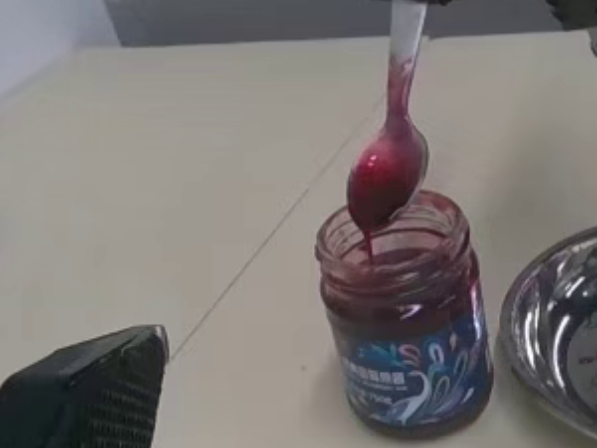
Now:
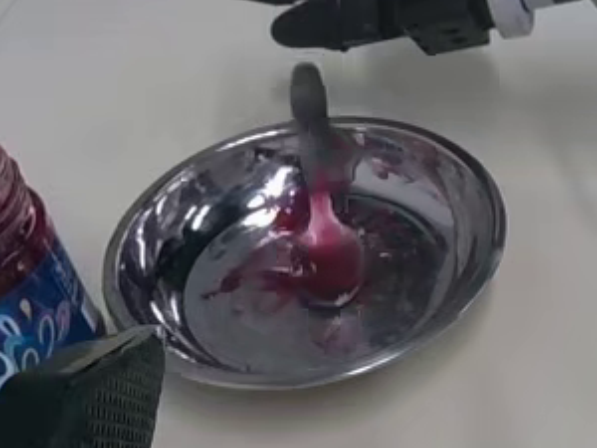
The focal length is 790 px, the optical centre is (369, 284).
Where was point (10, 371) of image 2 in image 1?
[426, 391]
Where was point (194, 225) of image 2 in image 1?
[584, 292]
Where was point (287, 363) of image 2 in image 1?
out of view
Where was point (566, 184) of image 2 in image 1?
out of view
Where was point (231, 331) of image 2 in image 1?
out of view
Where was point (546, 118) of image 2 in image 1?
out of view
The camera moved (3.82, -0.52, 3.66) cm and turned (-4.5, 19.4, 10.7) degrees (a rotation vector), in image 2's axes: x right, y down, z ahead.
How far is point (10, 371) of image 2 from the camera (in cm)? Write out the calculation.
In image 1: (426, 391)
Lens distortion: small
With the camera's turn undone = (426, 391) rotated by (4.5, -19.4, -10.7) degrees = (169, 343)
Parallax in x = 169 − 10 = 159 px
Pixels from centre = 169 − 369 = -200 px
Depth = (focal length × move right − pixels from centre × move ahead) / parallax = (790 × 3.82 − (-200) × 3.66) / 159 = (3017.8 − (-732)) / 159 = 3749.8 / 159 = 23.6 cm
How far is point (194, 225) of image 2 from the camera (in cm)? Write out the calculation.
In image 1: (584, 292)
Lens distortion: small
With the camera's turn undone = (584, 292) rotated by (4.5, -19.4, -10.7) degrees = (305, 216)
Parallax in x = 305 − 194 = 111 px
Pixels from centre = 305 − 369 = -64 px
Depth = (focal length × move right − pixels from centre × move ahead) / parallax = (790 × 3.82 − (-64) × 3.66) / 111 = (3017.8 − (-234.24)) / 111 = 3252.04 / 111 = 29.3 cm
